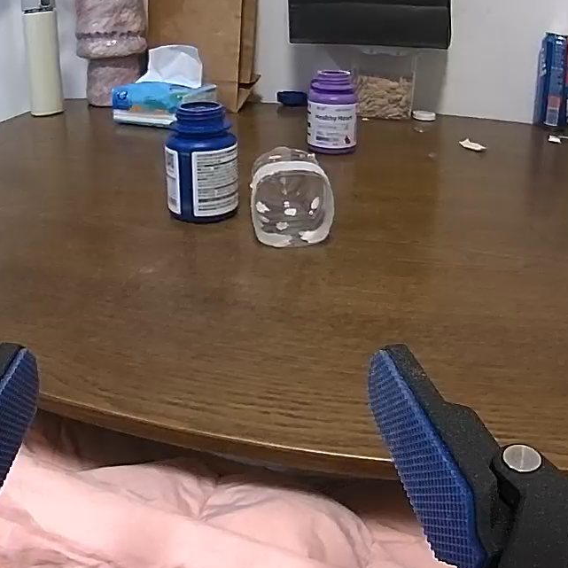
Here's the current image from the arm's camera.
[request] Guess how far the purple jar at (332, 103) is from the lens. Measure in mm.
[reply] 644 millimeters, roughly.
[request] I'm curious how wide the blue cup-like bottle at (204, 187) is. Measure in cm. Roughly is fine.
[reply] Somewhere near 6 centimeters.
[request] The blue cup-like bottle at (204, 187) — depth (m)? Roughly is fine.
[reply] About 0.47 meters.
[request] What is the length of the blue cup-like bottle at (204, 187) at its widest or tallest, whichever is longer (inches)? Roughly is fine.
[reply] That's around 4 inches.
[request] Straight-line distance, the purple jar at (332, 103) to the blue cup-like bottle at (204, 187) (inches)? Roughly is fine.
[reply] About 10 inches.
